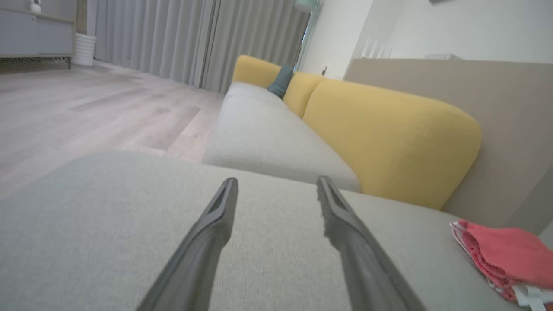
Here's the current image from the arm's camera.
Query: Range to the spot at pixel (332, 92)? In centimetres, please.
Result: Around 130.7 cm.
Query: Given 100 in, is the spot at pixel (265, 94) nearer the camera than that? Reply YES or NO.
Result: YES.
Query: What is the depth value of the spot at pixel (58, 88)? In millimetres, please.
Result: Around 1611 mm.
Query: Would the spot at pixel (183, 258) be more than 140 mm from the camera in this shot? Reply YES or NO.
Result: NO.
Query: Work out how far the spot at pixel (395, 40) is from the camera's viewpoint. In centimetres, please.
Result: Around 167.7 cm.
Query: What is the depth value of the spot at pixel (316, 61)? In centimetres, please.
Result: Around 262.0 cm.
